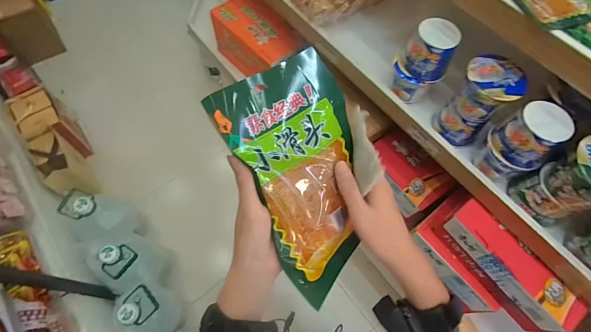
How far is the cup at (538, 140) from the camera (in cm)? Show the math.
Edge pixels: (503, 158), (565, 110)
Physical span ≈ 17.7 cm
Apparent span = √((565 − 503)² + (158 − 110)²) = 78 px
Focal length ≈ 320 px
Distance from the camera = focal length × physical span ÷ apparent span = 320 × 17.7 ÷ 78 = 72.6 cm
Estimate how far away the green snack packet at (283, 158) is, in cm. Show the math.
Edge pixels: (218, 89), (323, 303)
Physical span ≈ 28.1 cm
Apparent span = √((323 − 218)² + (303 − 89)²) = 238 px
Distance from the camera = focal length × physical span ÷ apparent span = 320 × 28.1 ÷ 238 = 37.8 cm
